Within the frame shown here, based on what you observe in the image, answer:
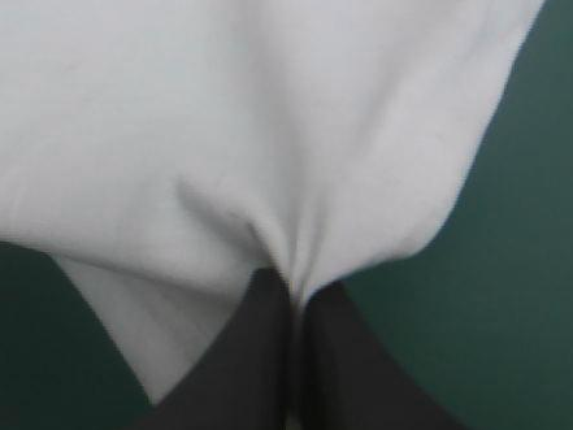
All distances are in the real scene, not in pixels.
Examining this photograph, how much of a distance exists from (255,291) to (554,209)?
6.44 inches

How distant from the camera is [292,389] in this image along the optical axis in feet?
0.37

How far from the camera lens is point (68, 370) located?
26.1cm

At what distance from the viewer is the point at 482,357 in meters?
0.25

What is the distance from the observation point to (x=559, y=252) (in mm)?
238

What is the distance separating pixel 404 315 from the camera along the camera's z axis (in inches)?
9.80

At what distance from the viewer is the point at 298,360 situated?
111 millimetres

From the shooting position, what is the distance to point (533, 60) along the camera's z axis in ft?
0.74

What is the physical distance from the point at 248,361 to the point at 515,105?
0.581 feet

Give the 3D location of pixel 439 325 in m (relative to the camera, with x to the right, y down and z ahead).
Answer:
(0.058, 0.041, 0.248)

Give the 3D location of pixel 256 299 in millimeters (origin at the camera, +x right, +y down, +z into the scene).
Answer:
(-5, 14, 106)

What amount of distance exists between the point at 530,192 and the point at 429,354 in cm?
7.1

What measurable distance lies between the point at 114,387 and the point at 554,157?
0.19 meters

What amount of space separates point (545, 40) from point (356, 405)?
0.19m

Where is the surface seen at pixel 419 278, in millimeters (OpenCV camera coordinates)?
(50, 24, 246)

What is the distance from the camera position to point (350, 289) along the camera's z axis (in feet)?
0.81

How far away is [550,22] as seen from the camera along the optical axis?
0.736 feet
